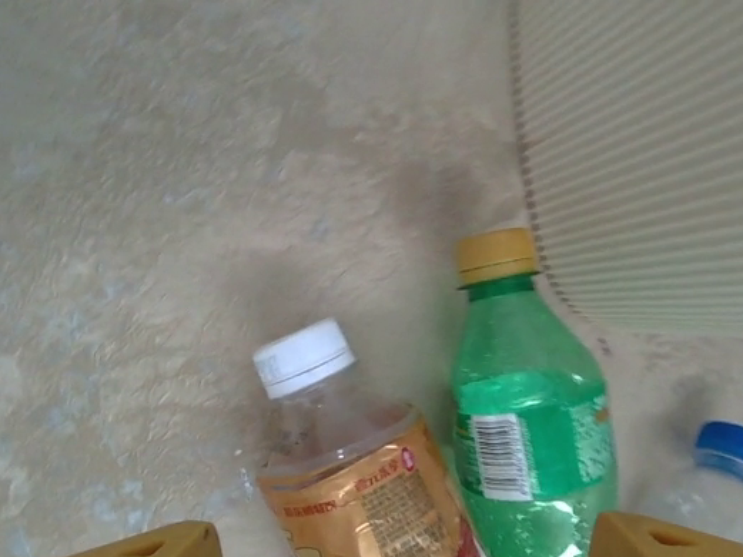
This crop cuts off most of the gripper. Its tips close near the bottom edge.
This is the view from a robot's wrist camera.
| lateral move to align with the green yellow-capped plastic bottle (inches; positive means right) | 1.7 |
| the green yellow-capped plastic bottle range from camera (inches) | 7.4 |
